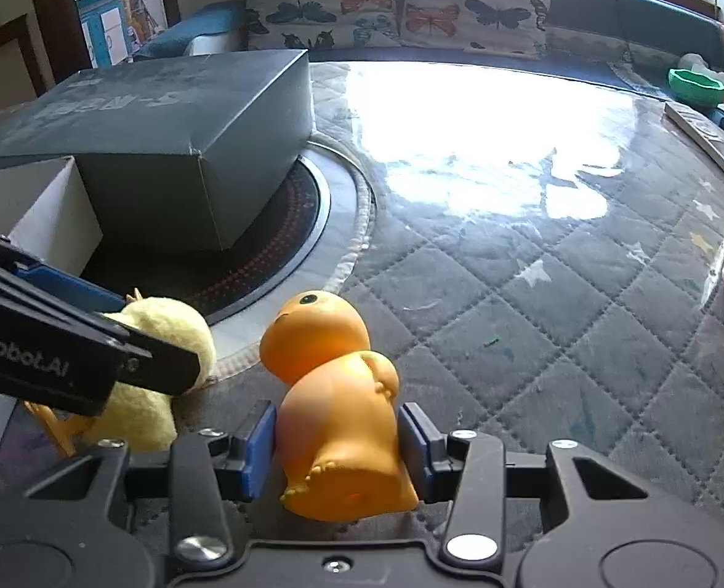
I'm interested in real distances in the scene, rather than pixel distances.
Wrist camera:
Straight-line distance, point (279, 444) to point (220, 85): 0.28 m.
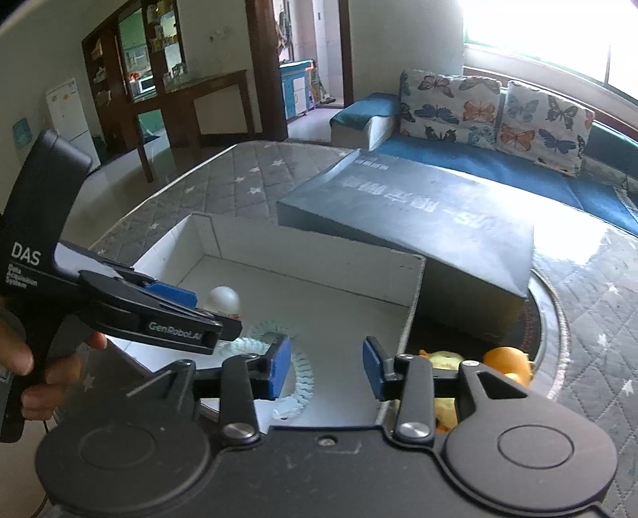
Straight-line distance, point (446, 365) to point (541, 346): 0.15 m.
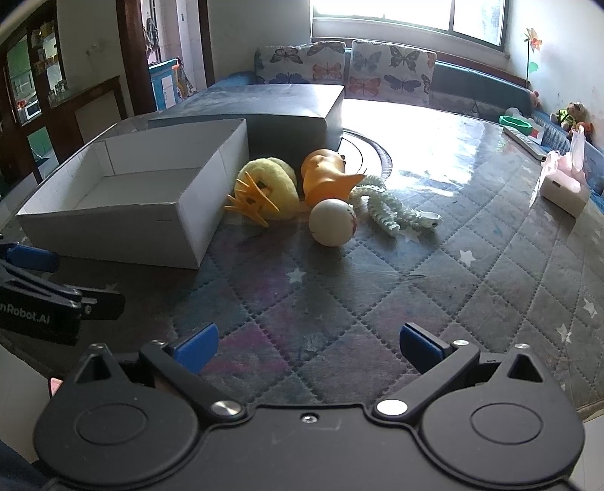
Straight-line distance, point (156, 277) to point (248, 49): 2.15 m.
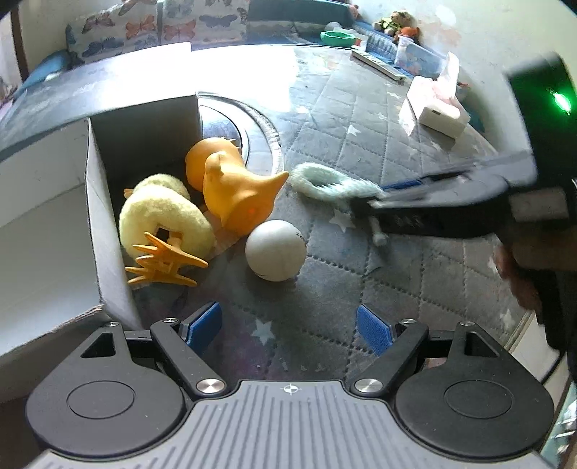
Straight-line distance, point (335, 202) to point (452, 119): 0.30 m.
